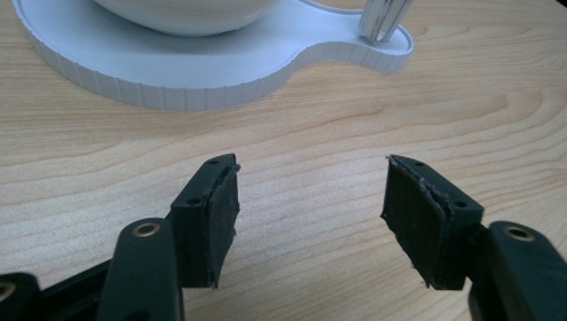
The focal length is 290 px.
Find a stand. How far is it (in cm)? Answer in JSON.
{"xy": [167, 74], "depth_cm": 14.6}
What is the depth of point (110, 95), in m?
0.144
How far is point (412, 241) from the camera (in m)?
0.084
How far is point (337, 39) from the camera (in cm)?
20.4
